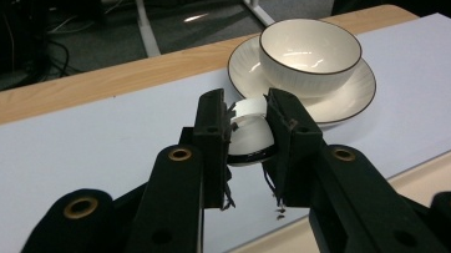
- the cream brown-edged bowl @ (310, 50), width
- I'd say 4 inches.
